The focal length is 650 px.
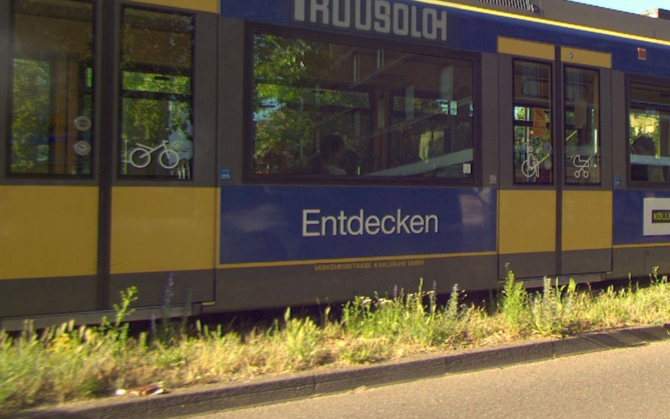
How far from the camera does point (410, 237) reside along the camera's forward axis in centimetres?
602

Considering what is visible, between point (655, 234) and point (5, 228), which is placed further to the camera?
point (655, 234)

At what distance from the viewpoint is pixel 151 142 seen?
17.0ft

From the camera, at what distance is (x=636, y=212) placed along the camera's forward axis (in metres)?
7.04

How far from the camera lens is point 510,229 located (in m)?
6.40

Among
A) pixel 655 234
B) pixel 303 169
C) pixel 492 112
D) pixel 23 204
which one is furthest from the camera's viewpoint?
pixel 655 234

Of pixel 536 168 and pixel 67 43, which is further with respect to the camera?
pixel 67 43

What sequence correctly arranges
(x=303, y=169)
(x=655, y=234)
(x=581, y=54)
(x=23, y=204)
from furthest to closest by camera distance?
1. (x=655, y=234)
2. (x=581, y=54)
3. (x=303, y=169)
4. (x=23, y=204)

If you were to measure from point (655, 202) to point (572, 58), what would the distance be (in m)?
1.98

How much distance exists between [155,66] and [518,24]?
3492 mm

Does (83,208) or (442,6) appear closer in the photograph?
(83,208)

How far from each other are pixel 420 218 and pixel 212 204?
72.2 inches

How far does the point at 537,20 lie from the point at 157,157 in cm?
388

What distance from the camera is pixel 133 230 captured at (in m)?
5.17

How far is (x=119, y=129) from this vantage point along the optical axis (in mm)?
5147

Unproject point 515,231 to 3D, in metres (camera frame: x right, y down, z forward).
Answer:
(1.82, 0.22, 6.41)

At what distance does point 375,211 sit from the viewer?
19.2 feet

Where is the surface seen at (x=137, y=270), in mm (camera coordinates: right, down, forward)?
(-1417, 426, 5205)

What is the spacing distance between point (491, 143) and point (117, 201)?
3.34 meters

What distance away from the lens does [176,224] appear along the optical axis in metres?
5.29

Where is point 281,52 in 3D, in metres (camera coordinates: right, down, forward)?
(-0.62, -1.79, 7.92)

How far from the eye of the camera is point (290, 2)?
5.58 metres

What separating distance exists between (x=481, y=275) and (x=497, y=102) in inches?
65.1
